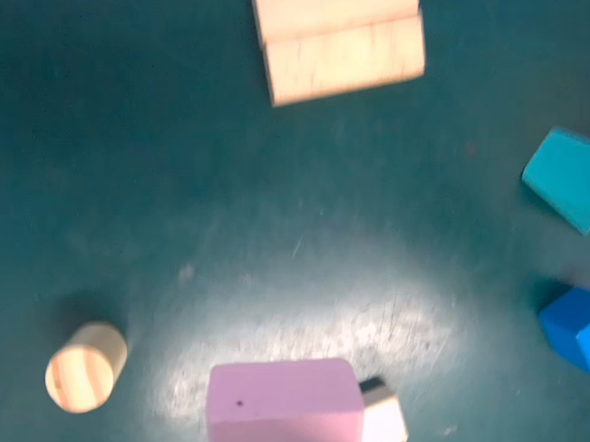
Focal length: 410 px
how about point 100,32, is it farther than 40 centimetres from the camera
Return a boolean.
false
